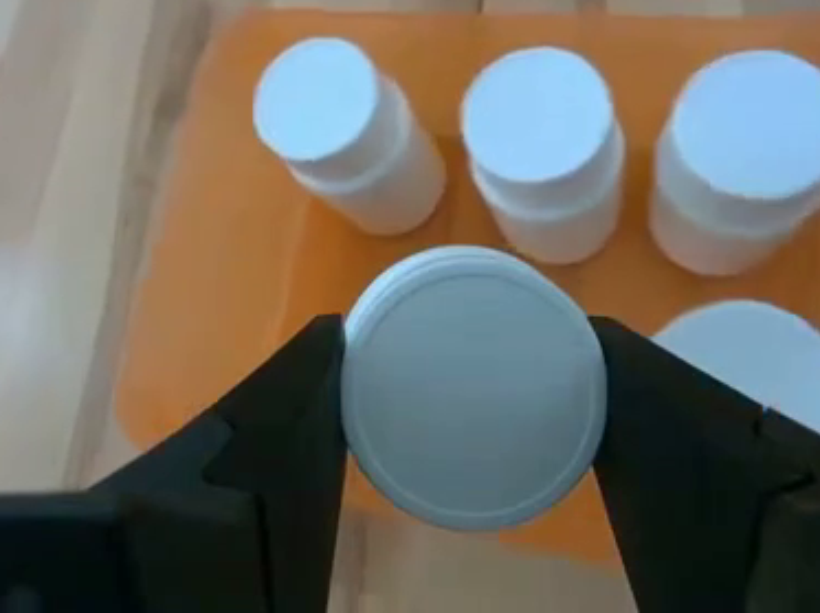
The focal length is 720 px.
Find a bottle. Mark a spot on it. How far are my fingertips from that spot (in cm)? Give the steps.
Where the fingertips would meet: at (466, 350), depth ≈ 11.0 cm
Bottle: at (473, 387), depth ≈ 10.5 cm
Ahead = object depth - fingertip depth = 10.5 - 11.0 = -0.5 cm
Right of the fingertips ≈ 0.1 cm
Down from the fingertips ≈ 0.5 cm
Straight-line distance = √(ahead² + right² + down²) = √((-0.5)² + 0.1² + 0.5²) = 0.7 cm
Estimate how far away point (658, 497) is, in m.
0.079
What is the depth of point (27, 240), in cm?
31.6
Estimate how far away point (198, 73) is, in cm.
30.9
